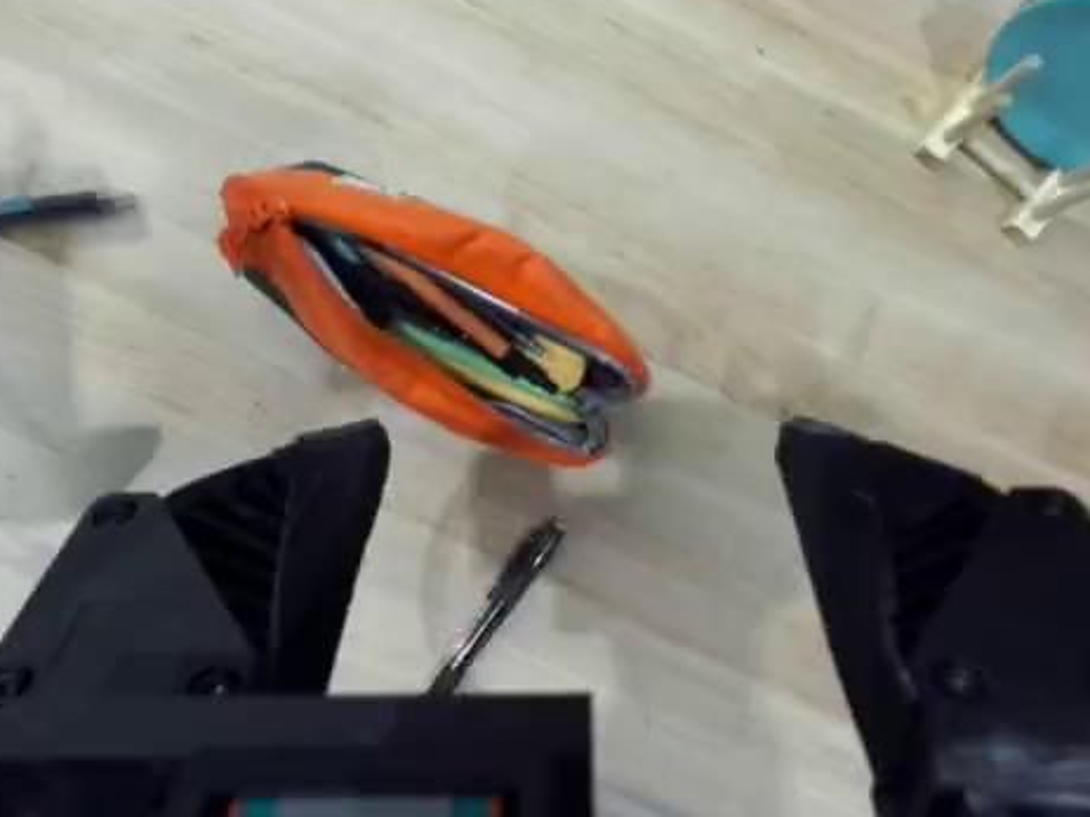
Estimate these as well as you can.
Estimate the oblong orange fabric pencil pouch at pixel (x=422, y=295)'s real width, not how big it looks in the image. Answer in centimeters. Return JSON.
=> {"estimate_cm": 9}
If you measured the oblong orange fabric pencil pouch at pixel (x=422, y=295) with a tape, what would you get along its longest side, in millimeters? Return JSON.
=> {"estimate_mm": 214}
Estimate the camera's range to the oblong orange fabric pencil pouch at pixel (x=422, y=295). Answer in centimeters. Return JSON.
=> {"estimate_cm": 42}
